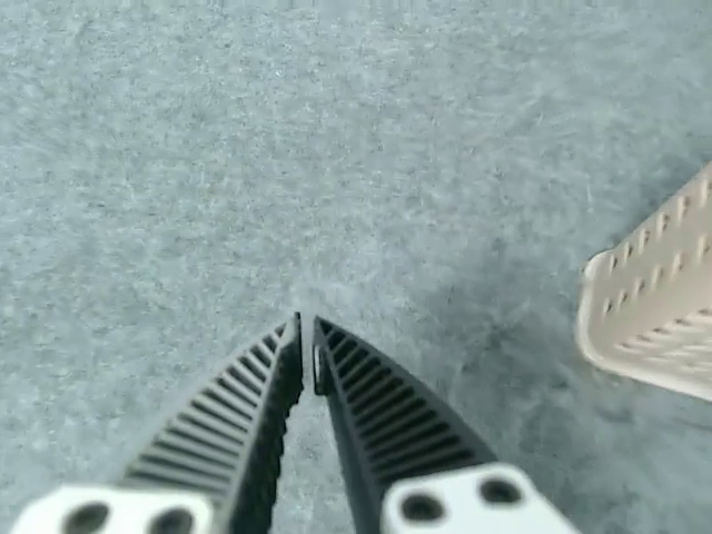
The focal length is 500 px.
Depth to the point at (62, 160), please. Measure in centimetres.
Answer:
28.5 cm
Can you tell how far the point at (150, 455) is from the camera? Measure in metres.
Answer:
0.085 m
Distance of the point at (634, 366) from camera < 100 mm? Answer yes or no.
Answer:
no
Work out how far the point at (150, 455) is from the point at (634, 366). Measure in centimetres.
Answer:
22.7 cm
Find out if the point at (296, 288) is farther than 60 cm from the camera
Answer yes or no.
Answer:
no
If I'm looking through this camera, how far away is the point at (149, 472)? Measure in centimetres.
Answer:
8.1 cm
